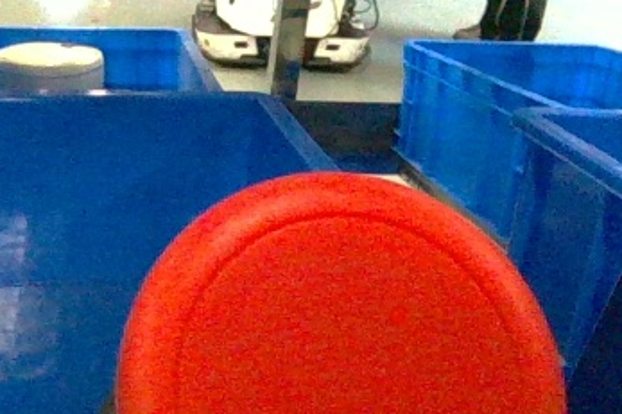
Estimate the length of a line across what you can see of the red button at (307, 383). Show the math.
True span ≈ 3.9 cm
Edge pixels: (117, 383), (563, 383)
Apparent span = 563 − 117 = 446 px
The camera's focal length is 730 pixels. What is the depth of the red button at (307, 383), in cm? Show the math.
Distance from the camera = focal length × true span ÷ apparent span = 730 × 3.9 ÷ 446 = 6.4 cm
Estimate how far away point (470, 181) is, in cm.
85.5
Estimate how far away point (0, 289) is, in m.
0.609
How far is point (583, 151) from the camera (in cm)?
52.3
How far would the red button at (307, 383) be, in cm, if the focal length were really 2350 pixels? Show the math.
Distance from the camera = focal length × true span ÷ apparent span = 2350 × 3.9 ÷ 446 = 20.5 cm
